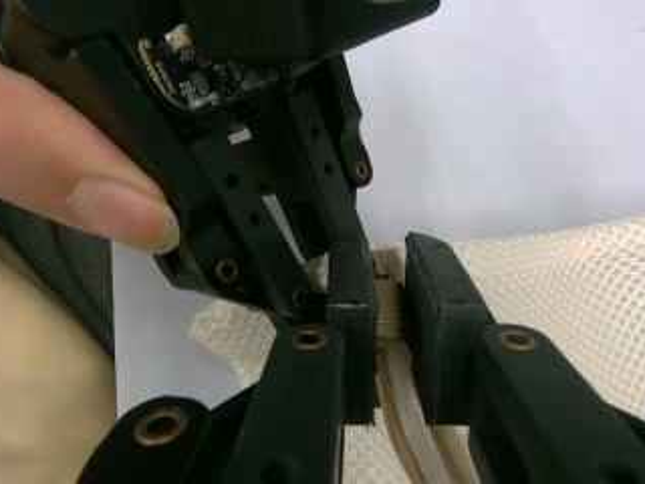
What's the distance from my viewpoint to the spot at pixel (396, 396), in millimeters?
117 mm
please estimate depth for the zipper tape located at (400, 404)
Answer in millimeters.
117 mm
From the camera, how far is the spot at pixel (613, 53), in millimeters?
203 mm
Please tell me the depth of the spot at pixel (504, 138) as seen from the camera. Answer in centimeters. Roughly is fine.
19 cm
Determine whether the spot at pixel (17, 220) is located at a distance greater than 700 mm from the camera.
No
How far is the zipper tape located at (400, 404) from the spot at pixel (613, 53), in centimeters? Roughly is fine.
20 cm
